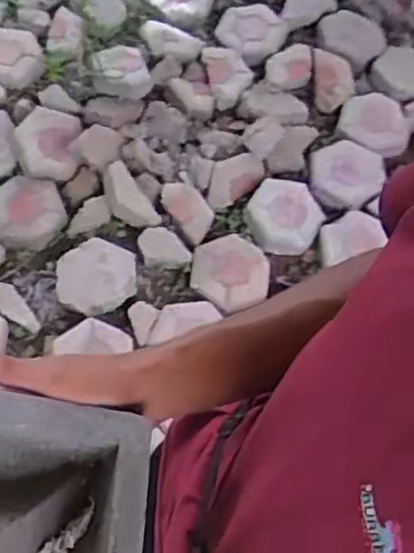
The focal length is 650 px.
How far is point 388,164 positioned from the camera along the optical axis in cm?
203.9

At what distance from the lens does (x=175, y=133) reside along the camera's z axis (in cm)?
196.6

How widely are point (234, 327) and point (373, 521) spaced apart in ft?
0.738

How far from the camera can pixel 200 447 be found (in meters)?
0.574

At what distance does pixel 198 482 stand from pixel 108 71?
1667 mm

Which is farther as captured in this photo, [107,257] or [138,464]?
[107,257]

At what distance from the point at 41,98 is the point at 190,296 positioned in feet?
2.438

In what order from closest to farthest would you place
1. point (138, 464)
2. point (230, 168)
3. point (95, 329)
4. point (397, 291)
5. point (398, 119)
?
point (397, 291) → point (138, 464) → point (95, 329) → point (230, 168) → point (398, 119)

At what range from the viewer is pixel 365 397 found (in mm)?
285

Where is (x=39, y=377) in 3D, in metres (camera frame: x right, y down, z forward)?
(-0.109, 0.065, 0.409)

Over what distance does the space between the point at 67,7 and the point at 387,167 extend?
113.0 centimetres

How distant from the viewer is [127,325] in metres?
1.675

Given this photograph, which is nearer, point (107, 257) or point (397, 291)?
point (397, 291)

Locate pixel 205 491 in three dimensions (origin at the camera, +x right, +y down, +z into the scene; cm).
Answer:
(-0.1, 18.3, 53.8)

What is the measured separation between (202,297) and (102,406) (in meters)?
1.338

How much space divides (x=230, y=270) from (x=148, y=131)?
0.495 meters

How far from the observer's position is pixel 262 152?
193.8 centimetres

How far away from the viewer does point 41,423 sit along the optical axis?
397mm

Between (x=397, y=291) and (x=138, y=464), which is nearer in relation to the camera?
(x=397, y=291)

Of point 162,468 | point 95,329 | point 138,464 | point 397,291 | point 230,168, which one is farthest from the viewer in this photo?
point 230,168

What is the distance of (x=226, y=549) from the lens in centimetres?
40.1

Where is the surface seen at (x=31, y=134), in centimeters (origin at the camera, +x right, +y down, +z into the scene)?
(-50.0, -40.1, 187.4)

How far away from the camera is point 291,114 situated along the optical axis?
6.867ft
